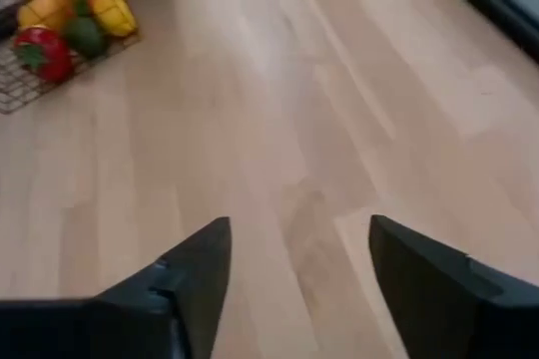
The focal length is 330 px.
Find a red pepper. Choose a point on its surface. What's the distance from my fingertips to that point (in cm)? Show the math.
Where the fingertips would meet: pixel (296, 237), depth: about 10.9 cm
Red pepper: pixel (42, 51), depth: about 46.2 cm
Ahead = object depth - fingertip depth = 46.2 - 10.9 = 35.3 cm
Right of the fingertips: about -32.8 cm
Down from the fingertips: about -20.5 cm
Total distance = sqrt(ahead^2 + right^2 + down^2) = sqrt(35.3^2 + (-32.8)^2 + (-20.5)^2) = 52.4 cm
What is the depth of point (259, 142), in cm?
36.1
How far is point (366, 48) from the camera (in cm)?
38.7
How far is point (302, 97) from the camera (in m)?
0.376
